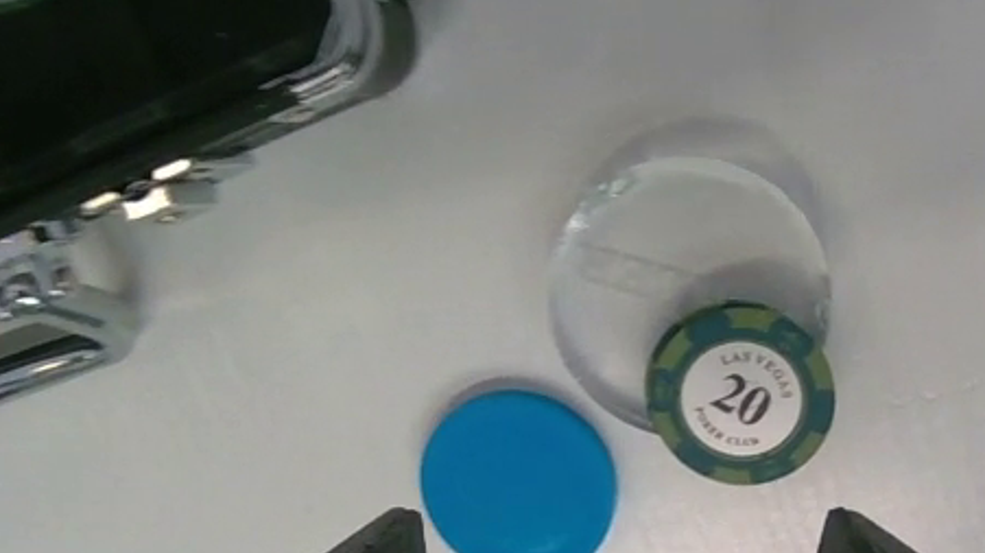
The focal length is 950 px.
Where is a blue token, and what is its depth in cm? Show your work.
Position in the image: (518, 477)
Edge pixels: (422, 485), (616, 485)
Span in pixels = 616 − 422 = 194 px
Real span ≈ 5.0 cm
Distance = focal length × real span ÷ span in pixels = 950 × 5.0 ÷ 194 = 24.5 cm
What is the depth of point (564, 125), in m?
0.206
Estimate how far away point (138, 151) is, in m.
0.181
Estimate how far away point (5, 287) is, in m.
0.203
